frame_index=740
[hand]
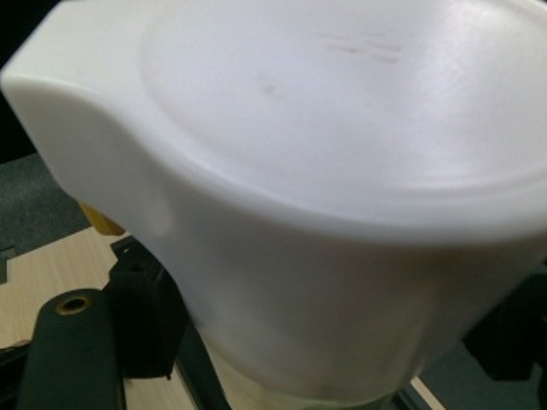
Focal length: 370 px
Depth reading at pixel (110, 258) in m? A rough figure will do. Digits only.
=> 0.5
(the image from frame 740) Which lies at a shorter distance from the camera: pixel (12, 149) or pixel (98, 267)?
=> pixel (98, 267)
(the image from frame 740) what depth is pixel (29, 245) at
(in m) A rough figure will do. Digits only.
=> 1.3
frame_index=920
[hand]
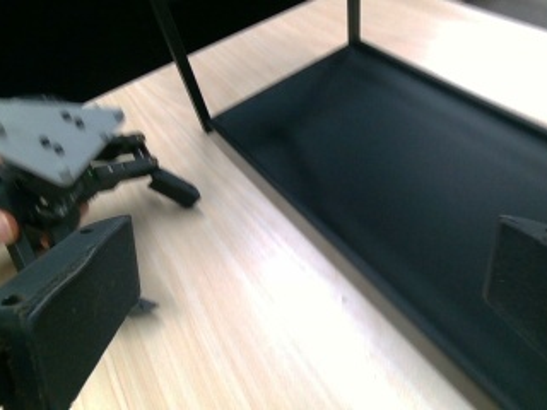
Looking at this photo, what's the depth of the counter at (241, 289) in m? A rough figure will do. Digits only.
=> 0.2
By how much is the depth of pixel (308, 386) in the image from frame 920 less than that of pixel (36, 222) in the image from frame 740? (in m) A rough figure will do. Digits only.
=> 1.2
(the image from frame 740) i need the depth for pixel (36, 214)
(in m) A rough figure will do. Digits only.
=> 1.4
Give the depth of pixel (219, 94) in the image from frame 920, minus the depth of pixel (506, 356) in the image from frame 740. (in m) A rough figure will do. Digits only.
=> 0.3
